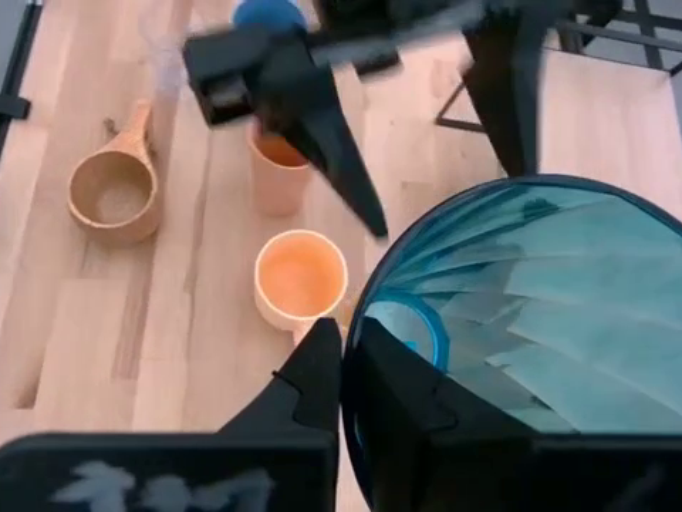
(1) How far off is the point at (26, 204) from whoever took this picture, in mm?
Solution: roughly 468 mm
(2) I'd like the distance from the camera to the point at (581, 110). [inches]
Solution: roughly 18.9 in
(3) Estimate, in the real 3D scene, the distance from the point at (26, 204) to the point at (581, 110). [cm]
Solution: roughly 58.9 cm
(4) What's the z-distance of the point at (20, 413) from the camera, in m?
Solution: roughly 0.408 m
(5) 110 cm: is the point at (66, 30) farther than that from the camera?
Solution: no
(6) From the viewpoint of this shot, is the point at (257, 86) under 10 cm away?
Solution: no
